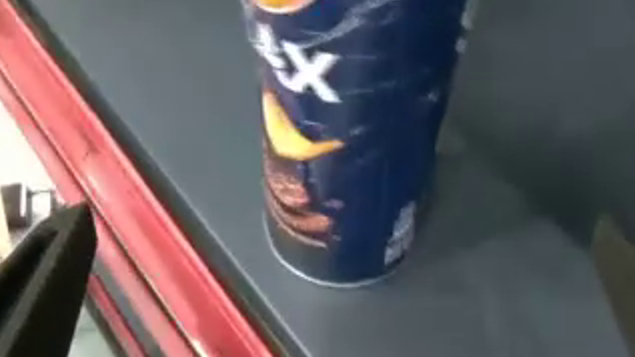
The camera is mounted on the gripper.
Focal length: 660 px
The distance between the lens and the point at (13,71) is 15.3 inches.
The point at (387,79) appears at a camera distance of 7.0 inches.
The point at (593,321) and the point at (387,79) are 5.9 inches apart.
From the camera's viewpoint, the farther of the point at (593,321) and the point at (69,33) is the point at (69,33).
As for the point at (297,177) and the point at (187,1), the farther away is the point at (187,1).
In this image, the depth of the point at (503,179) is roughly 11.9 inches.
